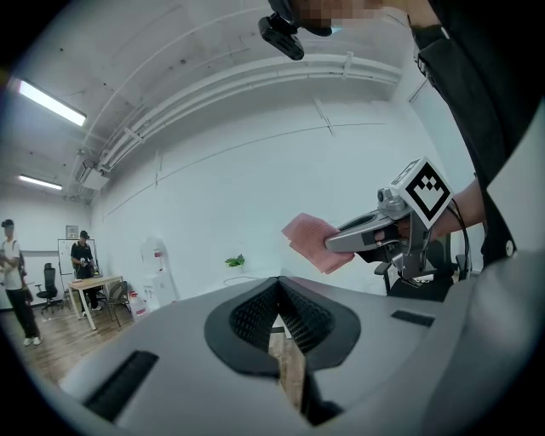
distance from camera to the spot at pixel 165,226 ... 1.43 meters.
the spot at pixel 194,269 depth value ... 1.32 meters.
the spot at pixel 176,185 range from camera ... 1.48 meters.
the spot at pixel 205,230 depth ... 1.36 meters.
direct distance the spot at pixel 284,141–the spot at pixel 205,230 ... 1.37 meters.
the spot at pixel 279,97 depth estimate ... 1.49 meters.
